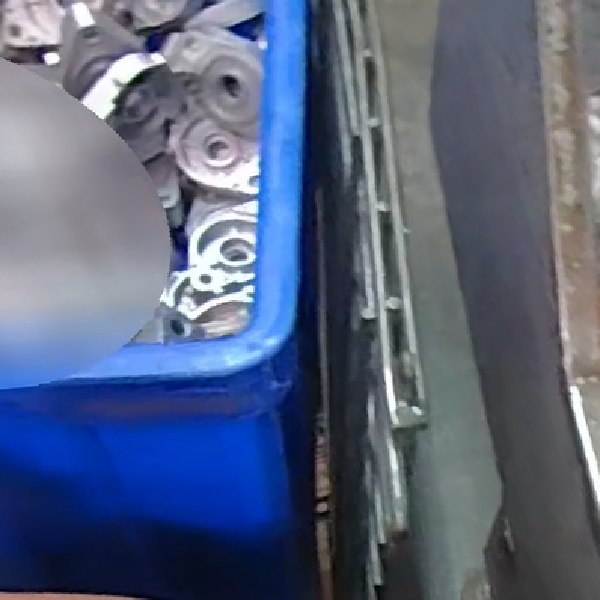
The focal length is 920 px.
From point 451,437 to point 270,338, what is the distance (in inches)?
43.33

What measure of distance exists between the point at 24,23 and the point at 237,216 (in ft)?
0.660

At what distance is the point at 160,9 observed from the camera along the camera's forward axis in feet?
2.386

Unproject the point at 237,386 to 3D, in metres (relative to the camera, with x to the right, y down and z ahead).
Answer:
(-0.023, 0.033, 0.347)

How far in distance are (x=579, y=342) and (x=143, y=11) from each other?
493mm

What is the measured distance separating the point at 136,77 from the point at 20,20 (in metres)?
0.100

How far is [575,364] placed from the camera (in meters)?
0.356

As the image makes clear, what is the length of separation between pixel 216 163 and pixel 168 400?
0.422m

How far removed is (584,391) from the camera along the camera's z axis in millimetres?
349

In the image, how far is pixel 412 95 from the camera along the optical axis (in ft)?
5.894

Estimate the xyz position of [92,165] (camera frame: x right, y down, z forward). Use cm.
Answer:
(-15.0, -9.7, 69.5)

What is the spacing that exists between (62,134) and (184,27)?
0.123 m

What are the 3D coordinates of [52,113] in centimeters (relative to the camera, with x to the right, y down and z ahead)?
(-17.2, -13.0, 67.4)

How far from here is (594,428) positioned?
342 millimetres

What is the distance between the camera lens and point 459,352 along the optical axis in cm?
132.8

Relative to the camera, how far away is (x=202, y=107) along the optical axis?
2.421 ft

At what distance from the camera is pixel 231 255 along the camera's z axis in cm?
69.1

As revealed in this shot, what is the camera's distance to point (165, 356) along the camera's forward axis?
12.86 inches
